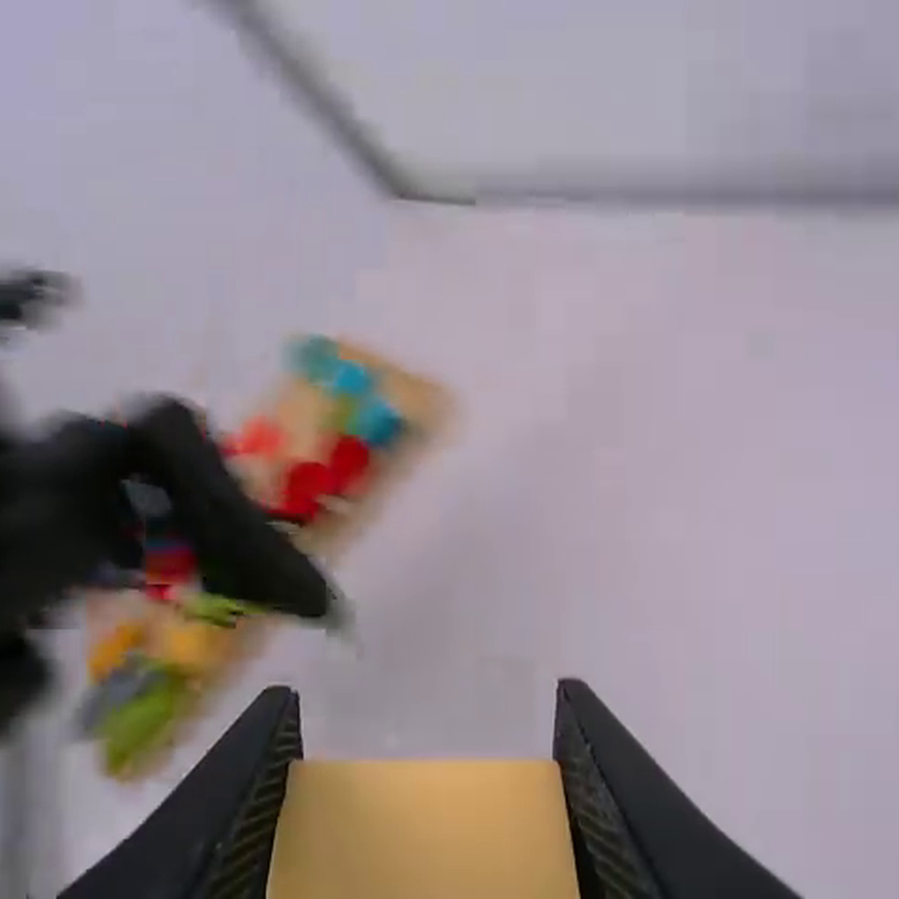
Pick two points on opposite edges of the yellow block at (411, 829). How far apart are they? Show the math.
Real size ~ 3.1 cm
Edges: (278, 829), (568, 829)
Size in the image = 568 - 278 = 290 px
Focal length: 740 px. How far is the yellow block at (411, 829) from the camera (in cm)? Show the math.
Distance from the camera = focal length * real size / size in the image = 740 * 3.1 / 290 = 7.9 cm
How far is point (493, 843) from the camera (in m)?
0.08
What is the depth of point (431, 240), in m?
0.69
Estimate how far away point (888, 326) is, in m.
0.32
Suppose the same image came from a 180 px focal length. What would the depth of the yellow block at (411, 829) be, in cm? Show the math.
Distance from the camera = focal length * real size / size in the image = 180 * 3.1 / 290 = 1.9 cm
